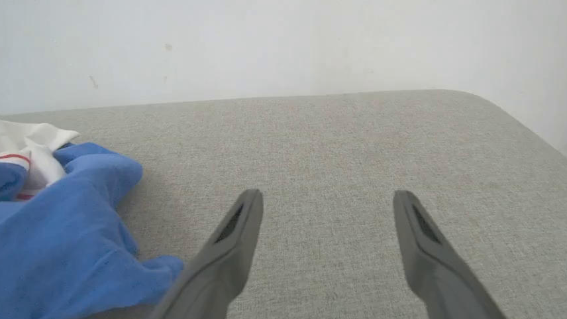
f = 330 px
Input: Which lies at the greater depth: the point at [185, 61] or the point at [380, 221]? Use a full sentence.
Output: Between the point at [185, 61] and the point at [380, 221], the greater distance from the camera belongs to the point at [185, 61].
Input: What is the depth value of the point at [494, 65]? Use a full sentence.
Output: The distance between the lens and the point at [494, 65] is 542 millimetres.
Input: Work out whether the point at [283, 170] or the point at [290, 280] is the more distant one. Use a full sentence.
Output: Looking at the point at [283, 170] and the point at [290, 280], the one further back is the point at [283, 170].
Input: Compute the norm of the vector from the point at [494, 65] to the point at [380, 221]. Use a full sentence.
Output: The vector from the point at [494, 65] to the point at [380, 221] has a length of 487 millimetres.
